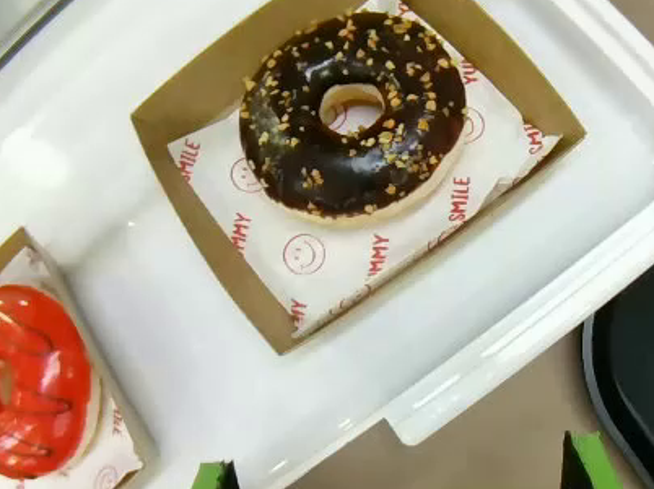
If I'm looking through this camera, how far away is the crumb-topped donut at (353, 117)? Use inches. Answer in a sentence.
The distance between the lens and the crumb-topped donut at (353, 117) is 9.4 in.
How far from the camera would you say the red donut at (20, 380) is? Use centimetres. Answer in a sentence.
The depth of the red donut at (20, 380) is 23.4 cm.
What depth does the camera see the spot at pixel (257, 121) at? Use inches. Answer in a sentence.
Relative to the camera, the spot at pixel (257, 121) sits at a depth of 9.0 in.
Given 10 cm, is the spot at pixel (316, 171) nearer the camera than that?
No.
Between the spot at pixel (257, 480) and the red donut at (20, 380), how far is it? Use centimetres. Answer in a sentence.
The distance separating the red donut at (20, 380) and the spot at pixel (257, 480) is roughly 11.5 cm.
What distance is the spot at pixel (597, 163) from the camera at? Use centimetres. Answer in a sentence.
The distance between the lens and the spot at pixel (597, 163) is 22.7 cm.
